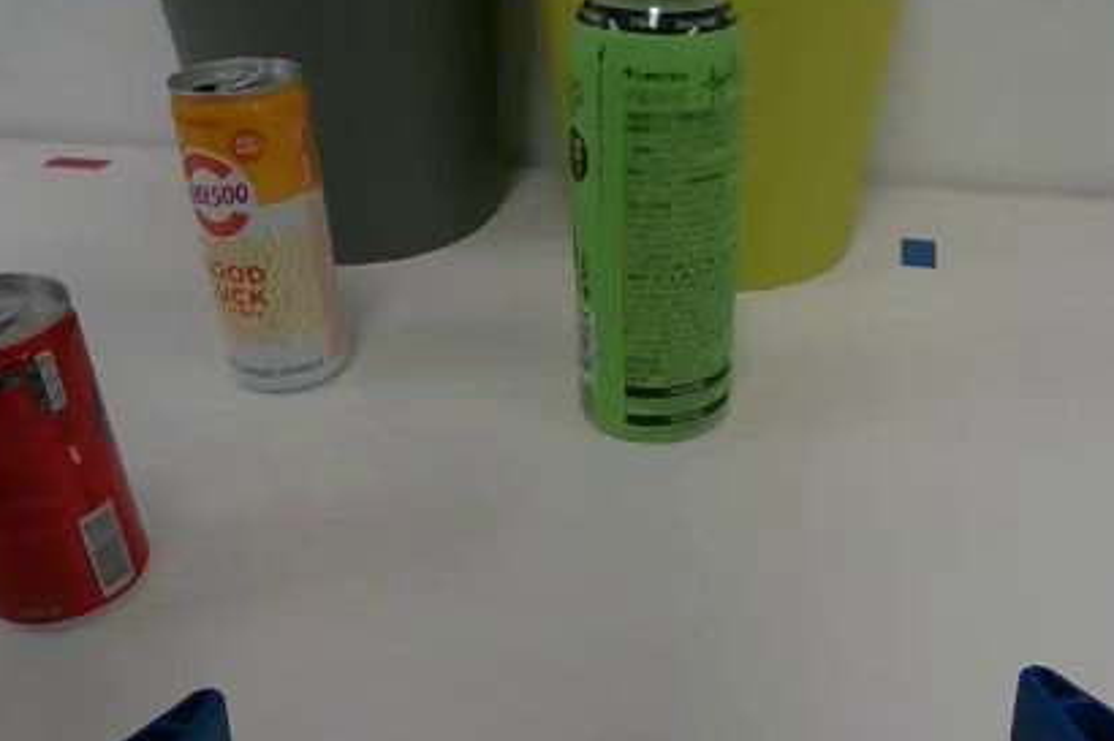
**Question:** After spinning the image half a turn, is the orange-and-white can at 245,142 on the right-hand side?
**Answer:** yes

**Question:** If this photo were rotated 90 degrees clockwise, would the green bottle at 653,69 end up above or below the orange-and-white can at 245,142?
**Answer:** below

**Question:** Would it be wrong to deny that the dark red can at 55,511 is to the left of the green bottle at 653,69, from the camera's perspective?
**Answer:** yes

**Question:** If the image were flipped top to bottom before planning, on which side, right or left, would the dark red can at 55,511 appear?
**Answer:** left

